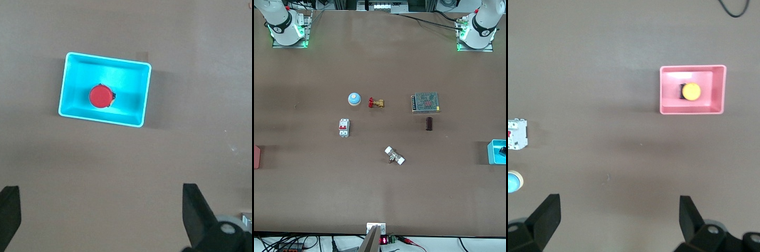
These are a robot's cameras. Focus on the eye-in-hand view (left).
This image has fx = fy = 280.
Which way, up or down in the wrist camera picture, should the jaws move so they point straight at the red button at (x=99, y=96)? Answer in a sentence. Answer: That's a move up.
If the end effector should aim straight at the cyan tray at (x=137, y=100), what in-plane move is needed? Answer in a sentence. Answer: Move 4.2 centimetres to the right and 0.3 centimetres up.
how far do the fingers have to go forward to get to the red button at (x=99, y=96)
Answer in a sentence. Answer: I'd say 29.8 centimetres.
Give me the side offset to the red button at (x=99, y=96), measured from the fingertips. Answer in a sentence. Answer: It comes to 2.5 centimetres to the left.
